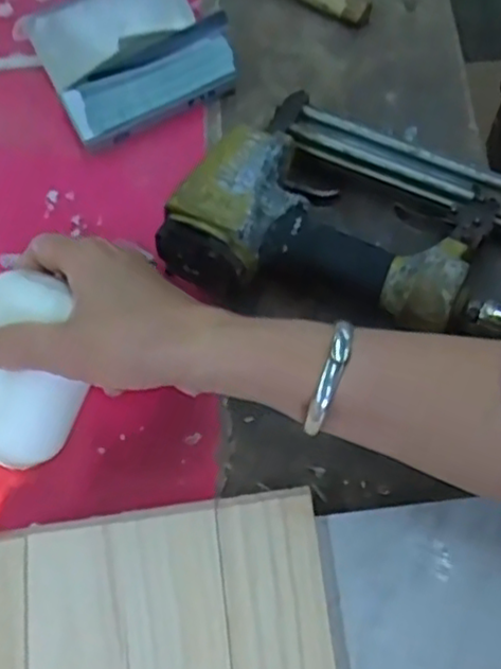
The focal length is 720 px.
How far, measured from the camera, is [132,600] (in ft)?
1.324

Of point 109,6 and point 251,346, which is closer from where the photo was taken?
point 251,346

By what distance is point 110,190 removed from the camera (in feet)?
1.845

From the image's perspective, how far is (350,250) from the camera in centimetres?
46.8

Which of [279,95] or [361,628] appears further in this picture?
[279,95]

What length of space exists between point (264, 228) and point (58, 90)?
0.233 metres

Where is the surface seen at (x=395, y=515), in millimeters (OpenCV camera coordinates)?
(87, 109, 414)

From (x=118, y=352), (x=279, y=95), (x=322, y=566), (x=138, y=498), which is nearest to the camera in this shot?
(x=118, y=352)

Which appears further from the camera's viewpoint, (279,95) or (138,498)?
(279,95)

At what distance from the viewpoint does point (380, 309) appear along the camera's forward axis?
47.0cm

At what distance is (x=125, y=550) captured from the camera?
1.370 feet

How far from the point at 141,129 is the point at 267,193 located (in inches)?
5.67

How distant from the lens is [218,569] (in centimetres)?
40.7

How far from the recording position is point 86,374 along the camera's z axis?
1.204 feet

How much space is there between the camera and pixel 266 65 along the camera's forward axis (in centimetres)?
59.8

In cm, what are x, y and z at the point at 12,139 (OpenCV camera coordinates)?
(-18.0, -14.5, 59.6)

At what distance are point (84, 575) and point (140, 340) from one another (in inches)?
6.07

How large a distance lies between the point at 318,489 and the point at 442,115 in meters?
0.298

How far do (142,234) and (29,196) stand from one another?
9.4 centimetres

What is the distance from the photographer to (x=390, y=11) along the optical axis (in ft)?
1.970

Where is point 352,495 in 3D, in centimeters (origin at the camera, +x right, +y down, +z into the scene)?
(6.3, 10.1, 43.4)

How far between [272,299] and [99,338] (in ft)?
0.585

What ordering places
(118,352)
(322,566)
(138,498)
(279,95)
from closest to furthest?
(118,352)
(322,566)
(138,498)
(279,95)
